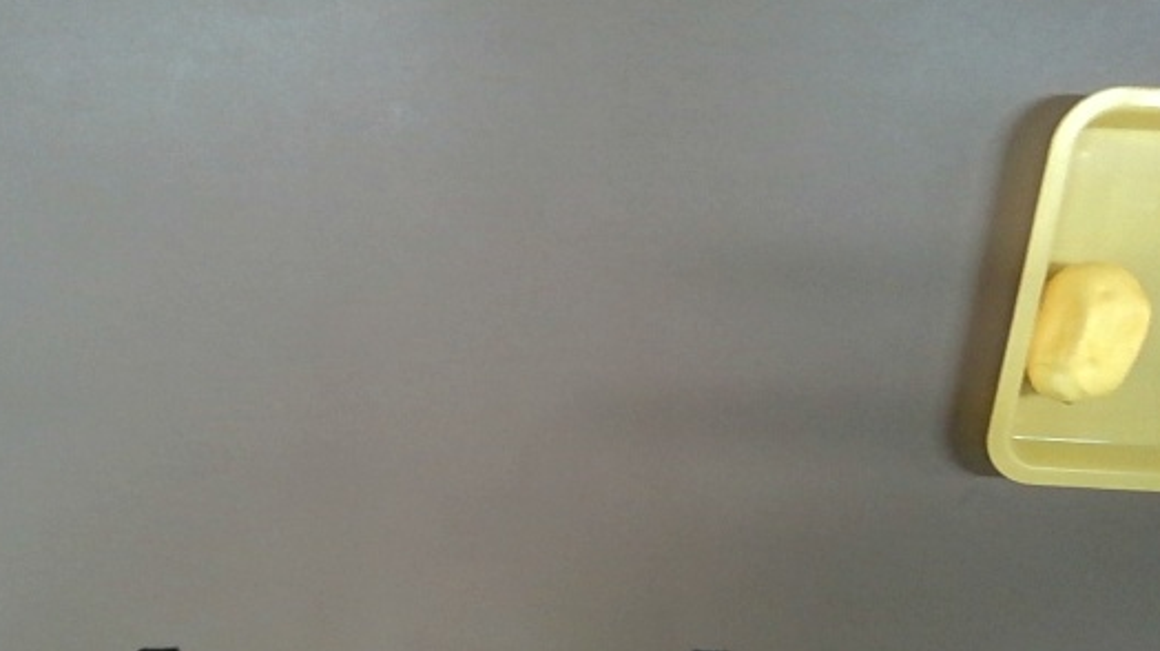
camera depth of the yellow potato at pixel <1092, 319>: 54.4 centimeters
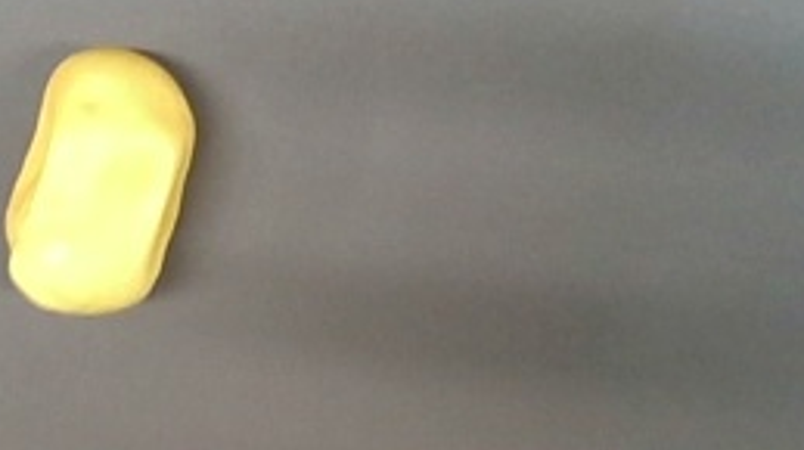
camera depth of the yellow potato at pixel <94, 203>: 37.5 centimeters
